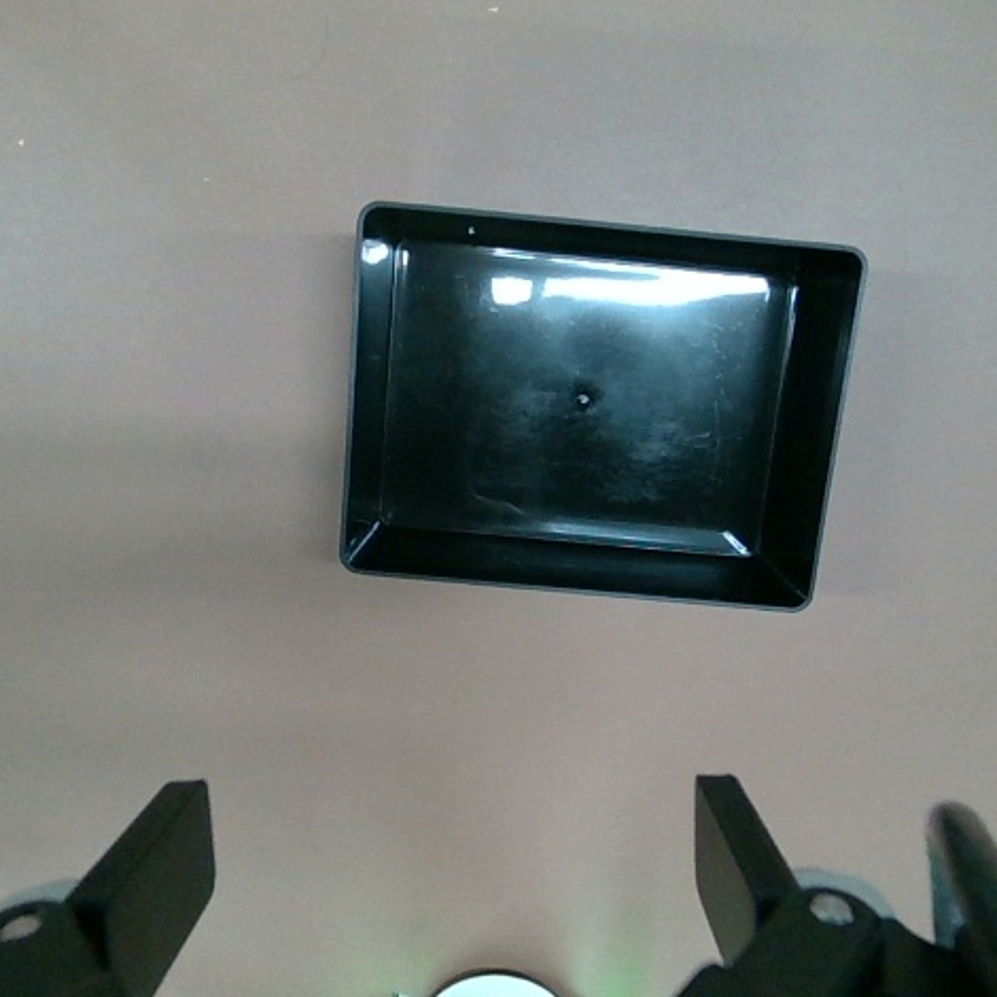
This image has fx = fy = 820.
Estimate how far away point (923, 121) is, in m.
0.586
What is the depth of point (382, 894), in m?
0.712
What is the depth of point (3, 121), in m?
0.594
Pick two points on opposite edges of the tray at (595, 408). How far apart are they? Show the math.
Actual span: about 33.4 cm
Edges: (353, 386), (837, 428)
Span in pixels = sqrt((837 - 353)^2 + (428 - 386)^2) = 486 px
